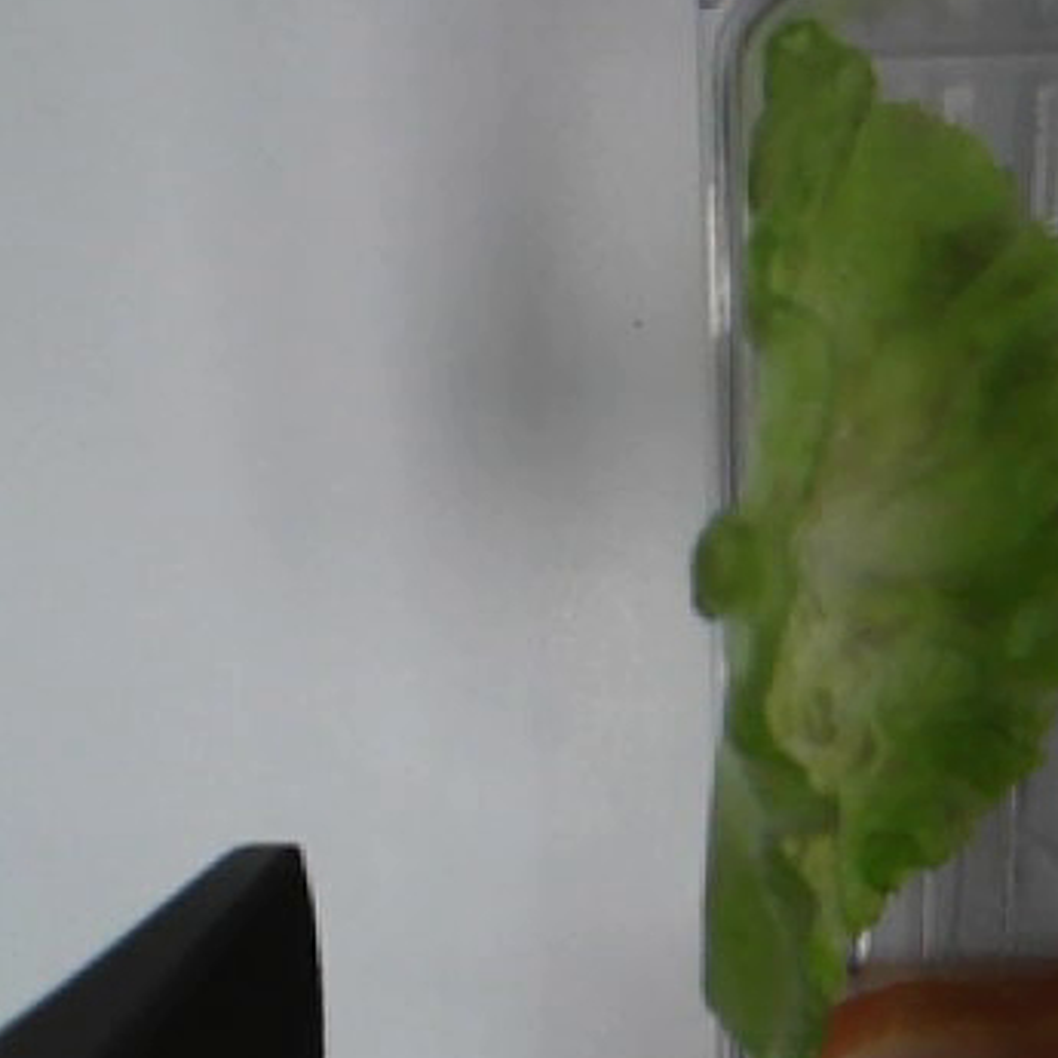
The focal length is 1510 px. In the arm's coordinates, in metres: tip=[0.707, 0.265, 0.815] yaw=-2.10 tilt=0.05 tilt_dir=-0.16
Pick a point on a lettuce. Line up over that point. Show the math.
Lettuce: at (918, 559)
Spot straight below the gripper: (720, 593)
Offset right in the image ≈ 0.024 m
Offset up in the image ≈ 0.008 m
Image right, in the arm's axes = (cos(yaw), sin(yaw)) = (cos(-2.10), sin(-2.10)) = (-0.505, -0.863)
Image up, in the arm's axes = (-sin(yaw), cos(yaw)) = (0.863, -0.505)
Move = offset right * image right + offset up * image up = 0.024 * (-0.505, -0.863) + 0.008 * (0.863, -0.505) = (-0.005, -0.025) m
Target = tip + move = (0.707, 0.265) + (-0.005, -0.025) = (0.702, 0.240) m
Distance to move = sqrt((-0.005)^2 + (-0.025)^2) = 0.025 m
Already lined up (within 0.02 m)? 0.025 >= 0.02, so no
